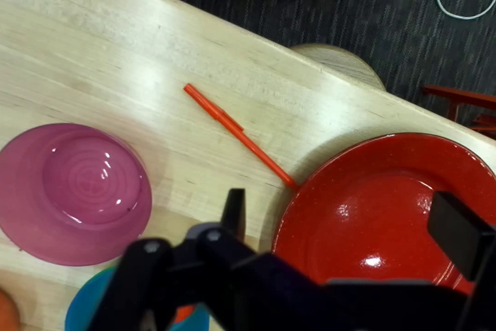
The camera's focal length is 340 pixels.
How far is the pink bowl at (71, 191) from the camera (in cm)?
29.7
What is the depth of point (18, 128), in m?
0.290
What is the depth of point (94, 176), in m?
0.305
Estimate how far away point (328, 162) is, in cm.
30.6
